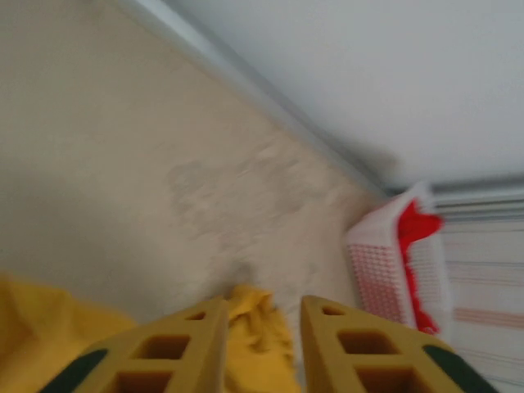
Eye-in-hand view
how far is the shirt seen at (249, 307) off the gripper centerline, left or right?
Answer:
1.3cm left.
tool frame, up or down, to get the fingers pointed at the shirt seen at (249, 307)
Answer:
Down.
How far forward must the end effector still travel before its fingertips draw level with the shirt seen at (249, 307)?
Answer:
Approximately 19.1cm.
